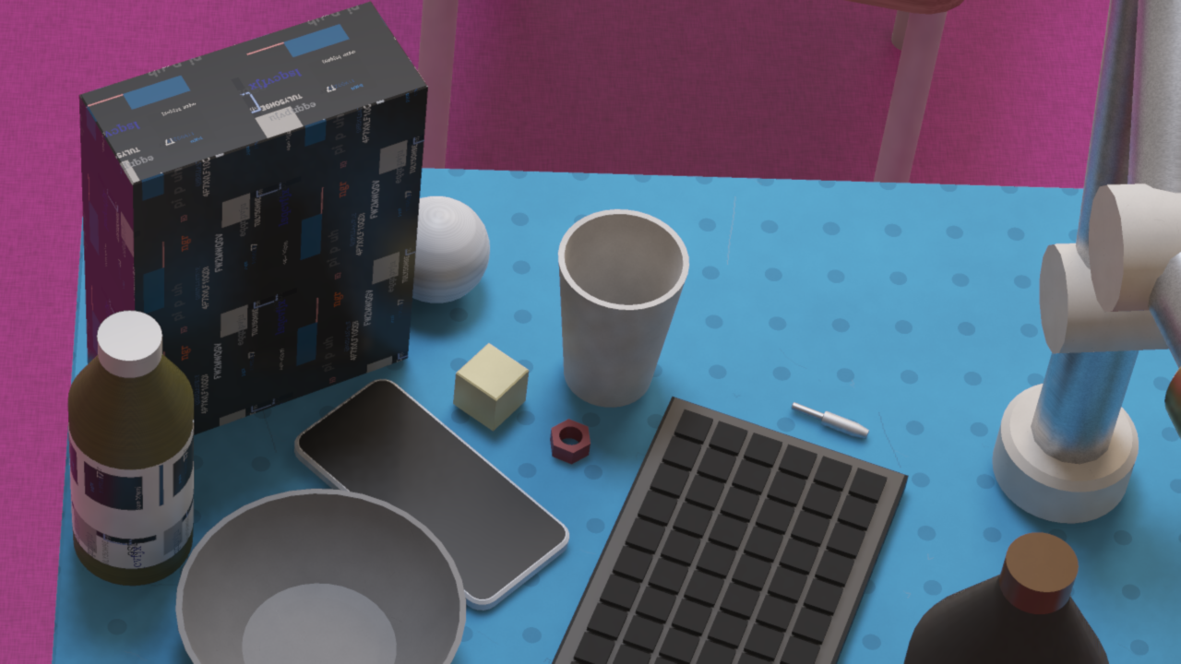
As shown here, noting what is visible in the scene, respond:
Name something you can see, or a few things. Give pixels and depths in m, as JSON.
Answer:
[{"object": "cup", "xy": [617, 302], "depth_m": 1.967}, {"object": "bottle", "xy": [131, 456], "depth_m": 1.781}]

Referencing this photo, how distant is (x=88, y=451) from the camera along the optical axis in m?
1.789

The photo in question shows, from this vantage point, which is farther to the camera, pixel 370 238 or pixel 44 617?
pixel 44 617

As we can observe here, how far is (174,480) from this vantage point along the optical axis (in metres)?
1.813

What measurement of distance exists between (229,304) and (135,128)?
0.406 ft

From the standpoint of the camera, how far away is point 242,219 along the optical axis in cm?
181.2

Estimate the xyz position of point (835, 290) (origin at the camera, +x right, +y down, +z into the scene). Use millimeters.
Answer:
(132, -23, 2025)

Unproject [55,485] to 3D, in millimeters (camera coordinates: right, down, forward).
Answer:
(-436, 125, 3056)

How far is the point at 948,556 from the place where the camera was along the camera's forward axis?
1.918 meters

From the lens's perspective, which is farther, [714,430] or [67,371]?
[67,371]

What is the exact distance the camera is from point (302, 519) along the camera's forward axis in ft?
6.115

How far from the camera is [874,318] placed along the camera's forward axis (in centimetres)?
201.5

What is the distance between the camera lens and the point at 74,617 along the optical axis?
1849 millimetres

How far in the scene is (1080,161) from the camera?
337.9cm

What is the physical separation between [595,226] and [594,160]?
141.0 centimetres

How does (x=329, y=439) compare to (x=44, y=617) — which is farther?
(x=44, y=617)

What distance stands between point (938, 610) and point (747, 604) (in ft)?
0.932

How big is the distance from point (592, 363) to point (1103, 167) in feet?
0.975
